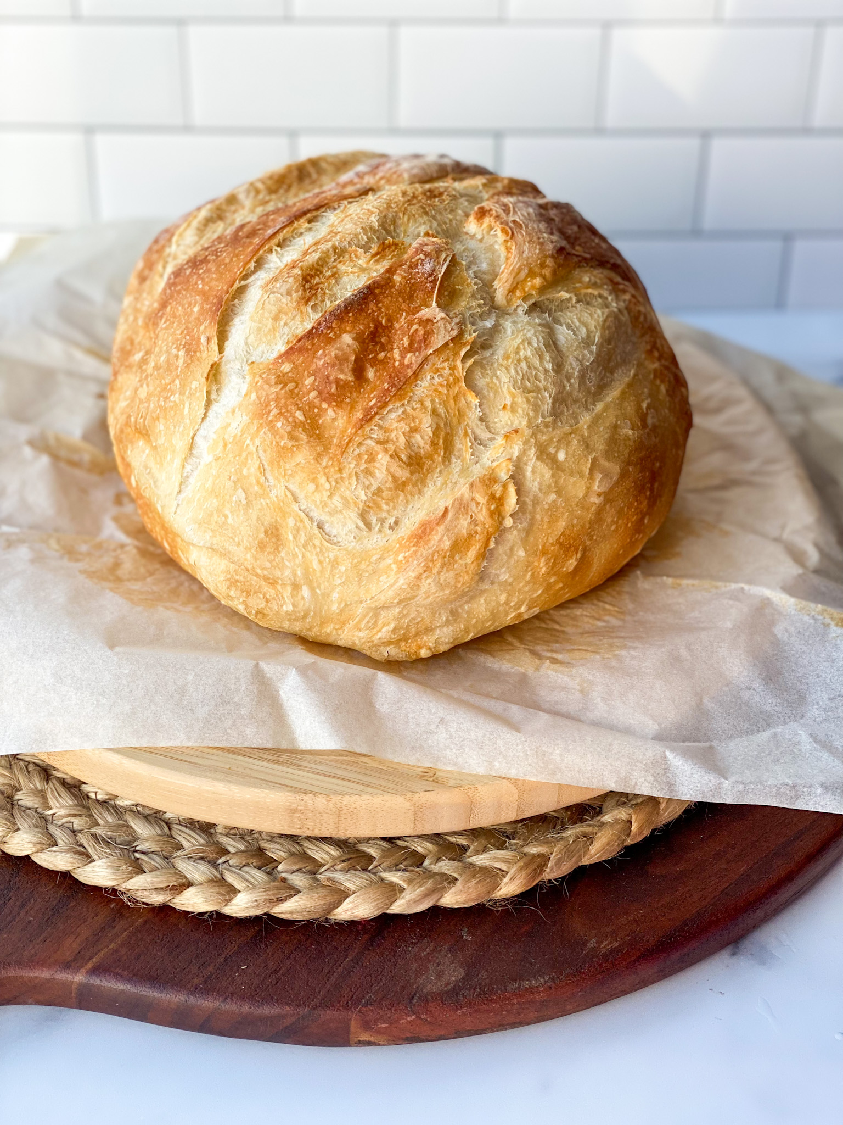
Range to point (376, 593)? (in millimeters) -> Approximately 520 millimetres
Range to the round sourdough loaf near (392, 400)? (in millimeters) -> Approximately 514 millimetres
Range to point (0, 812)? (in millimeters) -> Approximately 500 millimetres
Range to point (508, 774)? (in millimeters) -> Approximately 486 millimetres
